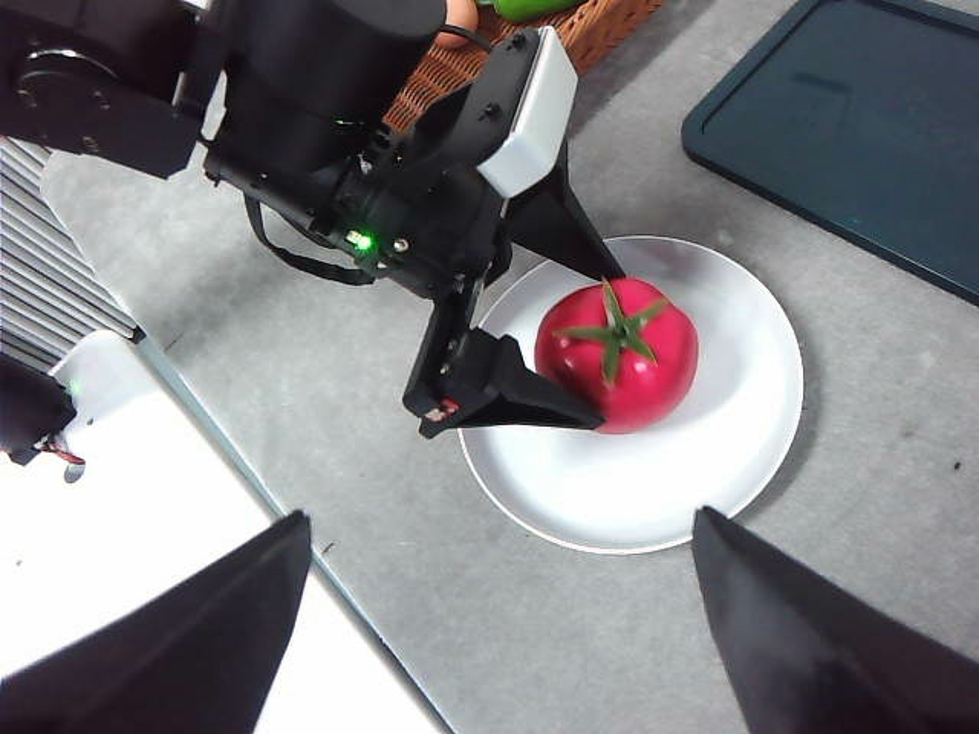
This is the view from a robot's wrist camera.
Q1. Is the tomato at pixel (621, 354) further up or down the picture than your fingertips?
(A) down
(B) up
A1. B

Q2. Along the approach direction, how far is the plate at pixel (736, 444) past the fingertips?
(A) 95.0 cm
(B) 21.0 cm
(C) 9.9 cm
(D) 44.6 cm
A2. B

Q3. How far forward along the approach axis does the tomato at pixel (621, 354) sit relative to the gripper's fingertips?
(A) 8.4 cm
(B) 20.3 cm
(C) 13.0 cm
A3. B

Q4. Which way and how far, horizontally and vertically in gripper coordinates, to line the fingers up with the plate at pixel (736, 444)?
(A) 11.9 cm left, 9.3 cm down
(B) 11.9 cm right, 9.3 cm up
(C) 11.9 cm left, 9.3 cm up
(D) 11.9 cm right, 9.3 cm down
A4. D

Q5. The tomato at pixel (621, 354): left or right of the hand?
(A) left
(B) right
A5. B

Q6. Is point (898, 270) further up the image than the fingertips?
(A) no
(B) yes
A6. B

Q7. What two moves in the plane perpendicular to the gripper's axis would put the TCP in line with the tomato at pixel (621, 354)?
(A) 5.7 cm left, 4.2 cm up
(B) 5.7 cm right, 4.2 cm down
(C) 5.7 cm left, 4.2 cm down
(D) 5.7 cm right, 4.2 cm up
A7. B

